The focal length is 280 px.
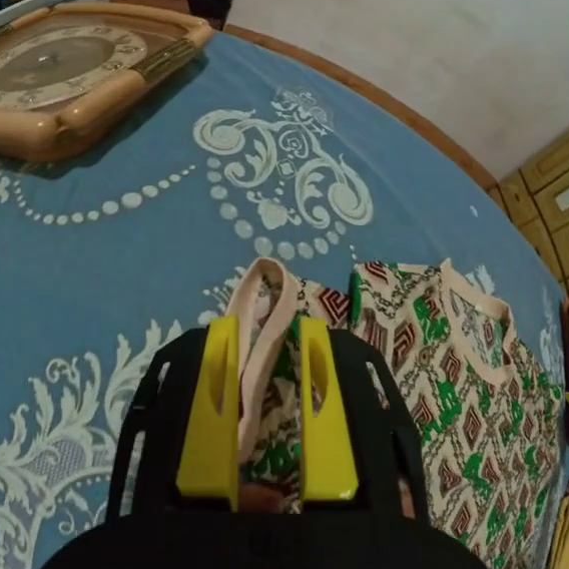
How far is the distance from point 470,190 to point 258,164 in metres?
0.524

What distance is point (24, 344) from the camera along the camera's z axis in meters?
0.159

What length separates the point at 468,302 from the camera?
38.8 cm

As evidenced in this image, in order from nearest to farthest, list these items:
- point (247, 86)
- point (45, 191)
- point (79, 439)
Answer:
point (79, 439), point (45, 191), point (247, 86)

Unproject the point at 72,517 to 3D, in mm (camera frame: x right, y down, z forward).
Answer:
(-156, 164, 120)

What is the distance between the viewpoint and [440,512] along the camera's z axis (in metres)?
0.235

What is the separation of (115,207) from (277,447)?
0.856 feet

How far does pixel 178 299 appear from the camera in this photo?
227 mm

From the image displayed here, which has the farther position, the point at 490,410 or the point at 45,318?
the point at 490,410

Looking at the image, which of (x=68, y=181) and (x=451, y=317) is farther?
(x=451, y=317)

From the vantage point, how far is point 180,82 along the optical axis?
0.349 m

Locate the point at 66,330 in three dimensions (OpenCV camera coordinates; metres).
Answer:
(-0.171, 0.030, 0.179)

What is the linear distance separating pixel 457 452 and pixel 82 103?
0.560 metres

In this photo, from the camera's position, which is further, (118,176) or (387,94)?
(387,94)

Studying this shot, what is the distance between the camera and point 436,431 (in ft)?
0.901

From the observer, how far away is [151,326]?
0.209 metres

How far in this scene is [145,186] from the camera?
259mm

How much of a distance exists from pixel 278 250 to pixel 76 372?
0.215m

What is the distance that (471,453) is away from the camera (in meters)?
0.286

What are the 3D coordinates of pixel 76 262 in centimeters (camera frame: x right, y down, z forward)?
(-17.7, -2.5, 20.3)

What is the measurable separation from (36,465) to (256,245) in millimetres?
274

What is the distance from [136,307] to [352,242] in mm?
245

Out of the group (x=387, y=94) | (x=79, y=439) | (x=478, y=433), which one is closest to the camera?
(x=79, y=439)
